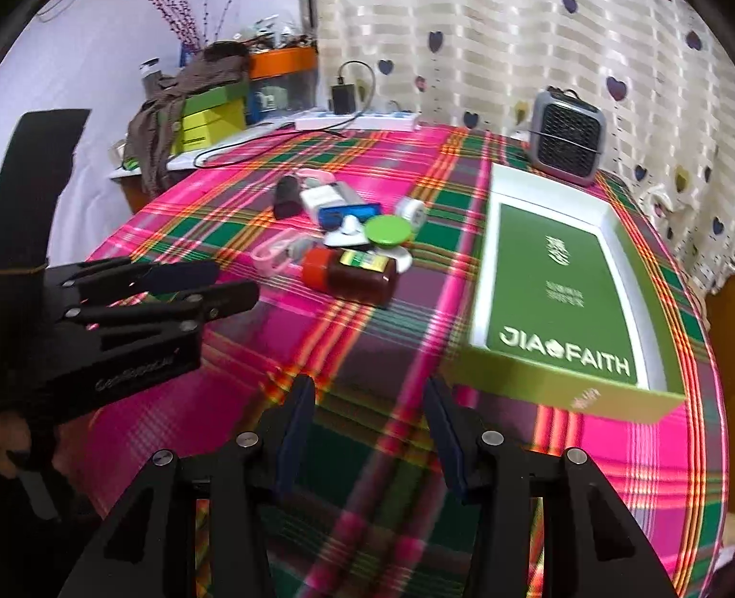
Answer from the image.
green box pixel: (555, 283)
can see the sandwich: no
